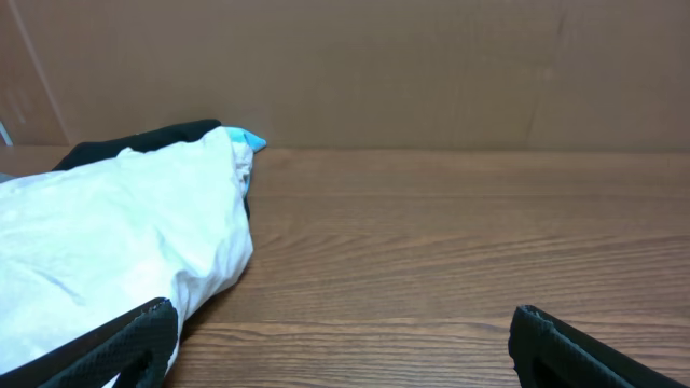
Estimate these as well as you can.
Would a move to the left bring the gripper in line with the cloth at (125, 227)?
yes
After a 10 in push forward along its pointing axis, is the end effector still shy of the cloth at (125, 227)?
no
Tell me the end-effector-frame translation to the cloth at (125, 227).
7.2 in left, then 3.1 in down, then 7.0 in forward
